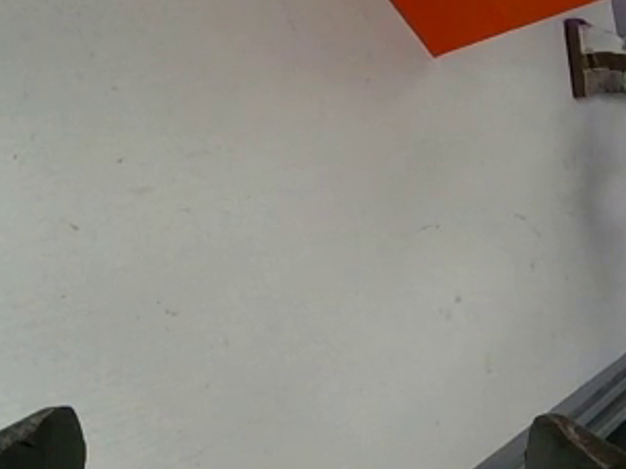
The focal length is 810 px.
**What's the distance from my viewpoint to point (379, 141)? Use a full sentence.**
The camera is separated from point (379, 141) by 47.9 centimeters.

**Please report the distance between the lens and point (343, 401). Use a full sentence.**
From the lens, point (343, 401) is about 42.5 centimeters away.

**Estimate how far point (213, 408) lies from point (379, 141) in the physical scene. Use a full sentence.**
The straight-line distance between point (379, 141) and point (213, 408) is 19.4 centimeters.

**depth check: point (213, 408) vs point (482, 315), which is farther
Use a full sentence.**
Checking point (213, 408) against point (482, 315), the farther from the camera turns out to be point (482, 315).

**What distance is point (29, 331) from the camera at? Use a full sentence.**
Looking through the camera, point (29, 331) is about 30.8 centimeters away.

